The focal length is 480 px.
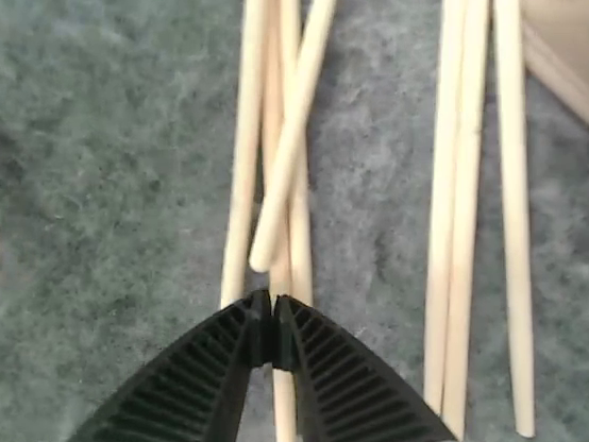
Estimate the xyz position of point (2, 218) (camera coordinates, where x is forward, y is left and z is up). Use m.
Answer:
(0.148, 0.089, 0.001)

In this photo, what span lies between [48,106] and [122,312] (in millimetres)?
65

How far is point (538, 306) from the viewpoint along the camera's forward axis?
136 millimetres

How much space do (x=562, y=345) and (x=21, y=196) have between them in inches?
6.46

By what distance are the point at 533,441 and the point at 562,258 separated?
0.177 feet

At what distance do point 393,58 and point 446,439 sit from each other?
0.096m

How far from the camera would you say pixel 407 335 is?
0.140 meters

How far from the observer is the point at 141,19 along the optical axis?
0.455 ft

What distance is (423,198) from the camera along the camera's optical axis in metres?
0.136

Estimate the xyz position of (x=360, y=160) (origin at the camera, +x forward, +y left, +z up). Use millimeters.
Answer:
(137, -19, 17)

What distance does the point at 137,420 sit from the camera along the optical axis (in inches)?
3.37

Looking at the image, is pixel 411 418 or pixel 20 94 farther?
pixel 20 94

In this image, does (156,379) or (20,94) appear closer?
(156,379)

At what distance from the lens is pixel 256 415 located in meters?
0.147

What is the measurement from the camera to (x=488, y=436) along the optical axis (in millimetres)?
141

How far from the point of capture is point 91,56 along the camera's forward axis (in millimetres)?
141

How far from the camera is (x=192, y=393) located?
9.3 cm

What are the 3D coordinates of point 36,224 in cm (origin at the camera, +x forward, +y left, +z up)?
(14.8, 7.8, -0.1)

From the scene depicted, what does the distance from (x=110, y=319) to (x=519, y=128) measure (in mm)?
129

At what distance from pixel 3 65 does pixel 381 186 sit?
117 mm

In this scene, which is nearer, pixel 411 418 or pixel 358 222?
pixel 411 418
